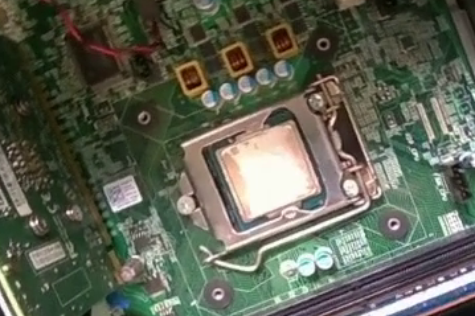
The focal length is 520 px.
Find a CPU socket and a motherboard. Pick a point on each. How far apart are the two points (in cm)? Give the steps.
CPU socket: at (279, 175), depth ≈ 20.1 cm
Motherboard: at (193, 146), depth ≈ 20.1 cm
Offset in the image plane ≈ 3.5 cm
Depth offset = 20.1 - 20.1 = 0.0 cm
Distance = √(offset in the image plane² + depth offset²) = √(3.5² + 0.0²) = 3.5 cm
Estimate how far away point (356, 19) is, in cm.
20.0
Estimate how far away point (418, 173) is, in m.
0.205
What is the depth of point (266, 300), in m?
0.209
